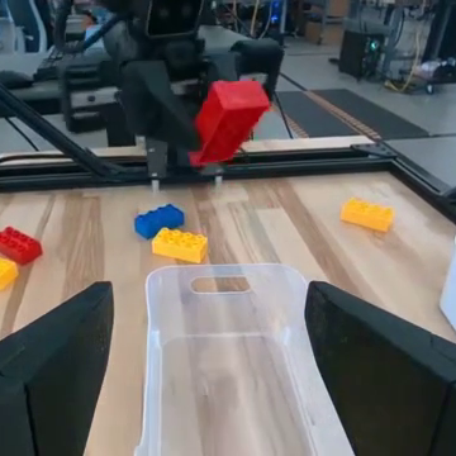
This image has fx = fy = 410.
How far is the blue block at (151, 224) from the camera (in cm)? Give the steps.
Real size ≈ 7.1 cm
Endpoints: (135, 230), (183, 213)
Apparent size = √((183 − 135)² + (230 − 213)²) = 51 px
Distance from the camera = focal length × real size / apparent size = 410 × 7.1 / 51 = 57.1 cm
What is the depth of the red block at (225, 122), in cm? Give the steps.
Real size ≈ 3.3 cm
Endpoints: (203, 106), (246, 138)
Apparent size = √((246 − 203)² + (138 − 106)²) = 54 px
Distance from the camera = focal length × real size / apparent size = 410 × 3.3 / 54 = 25.1 cm
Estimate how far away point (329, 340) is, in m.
0.092
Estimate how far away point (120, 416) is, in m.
0.338
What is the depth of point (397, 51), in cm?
488.8
